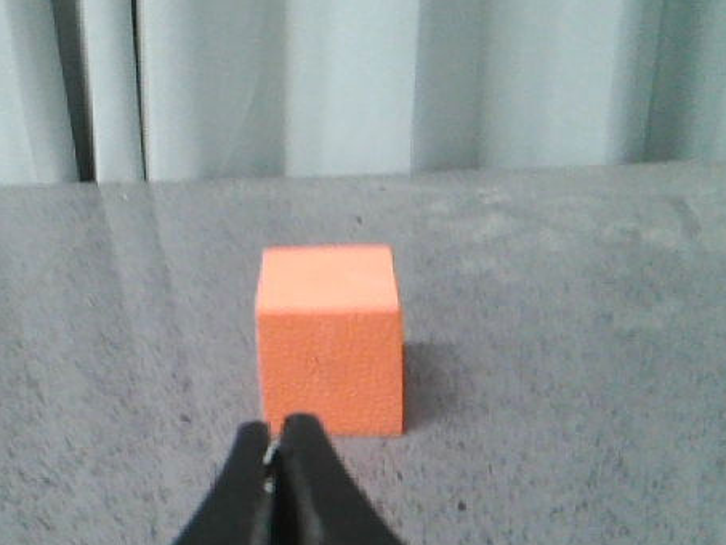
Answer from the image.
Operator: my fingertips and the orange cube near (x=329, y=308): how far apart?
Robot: roughly 8 in
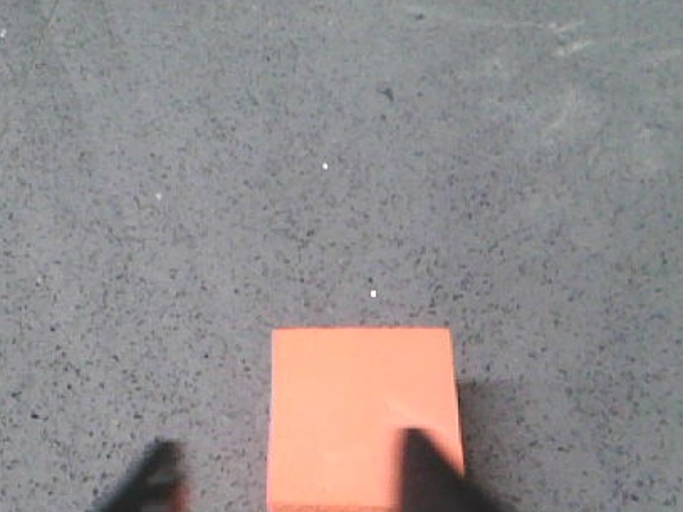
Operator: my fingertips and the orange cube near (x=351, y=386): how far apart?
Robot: roughly 6 in
